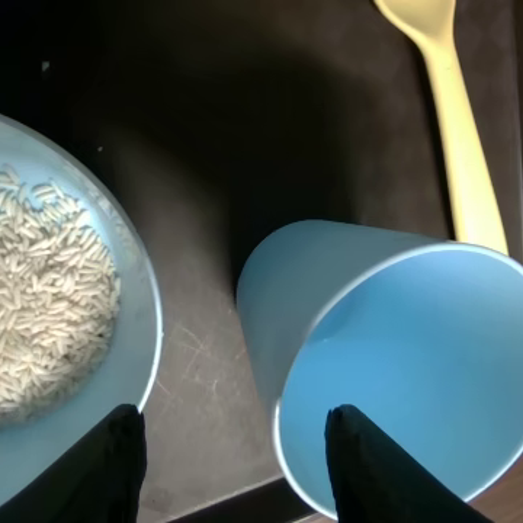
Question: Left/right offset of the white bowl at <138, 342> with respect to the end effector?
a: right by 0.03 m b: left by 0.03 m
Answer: b: left by 0.03 m

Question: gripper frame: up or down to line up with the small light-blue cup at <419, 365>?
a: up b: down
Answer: b: down

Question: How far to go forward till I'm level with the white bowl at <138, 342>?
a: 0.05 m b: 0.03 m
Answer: a: 0.05 m

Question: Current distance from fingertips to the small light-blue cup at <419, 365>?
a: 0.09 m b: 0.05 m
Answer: a: 0.09 m

